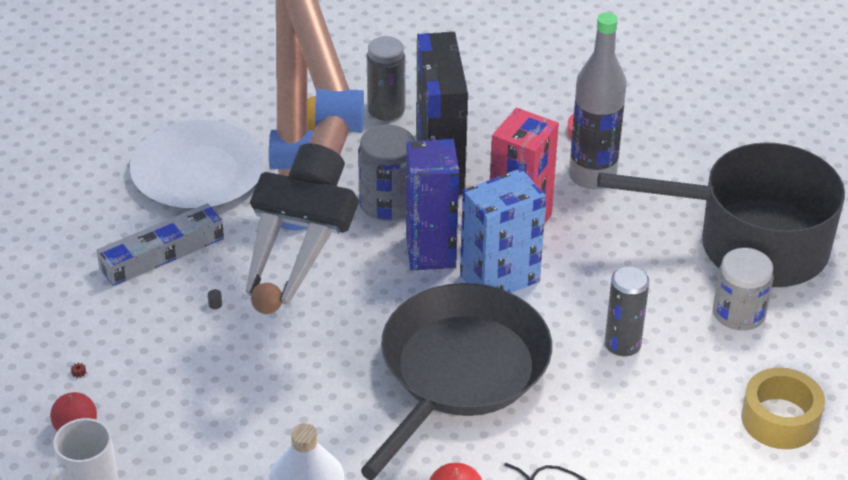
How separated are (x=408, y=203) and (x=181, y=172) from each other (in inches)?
16.26

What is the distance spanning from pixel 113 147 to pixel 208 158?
0.158 m

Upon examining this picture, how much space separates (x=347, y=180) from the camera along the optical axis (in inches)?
113.97

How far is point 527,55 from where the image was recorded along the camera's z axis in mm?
3135

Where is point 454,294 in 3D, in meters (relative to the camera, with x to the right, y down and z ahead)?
(0.044, 0.079, 2.664)

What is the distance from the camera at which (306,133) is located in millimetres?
2729

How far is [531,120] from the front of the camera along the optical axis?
271.7 centimetres

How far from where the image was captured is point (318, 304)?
2.693m

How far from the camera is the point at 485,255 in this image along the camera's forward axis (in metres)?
2.629

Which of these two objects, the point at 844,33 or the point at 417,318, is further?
the point at 844,33

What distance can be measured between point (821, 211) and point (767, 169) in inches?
4.07

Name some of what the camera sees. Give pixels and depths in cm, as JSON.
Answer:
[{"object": "ball", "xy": [266, 298], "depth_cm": 244.1}, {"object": "cap", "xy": [214, 299], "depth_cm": 266.9}]

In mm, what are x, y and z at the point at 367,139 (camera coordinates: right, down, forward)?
(-85, -151, 2770)

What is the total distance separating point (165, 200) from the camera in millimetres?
2831

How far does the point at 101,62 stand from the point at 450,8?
61.2cm

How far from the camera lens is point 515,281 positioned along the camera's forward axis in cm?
270.1

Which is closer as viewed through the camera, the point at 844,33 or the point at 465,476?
the point at 465,476
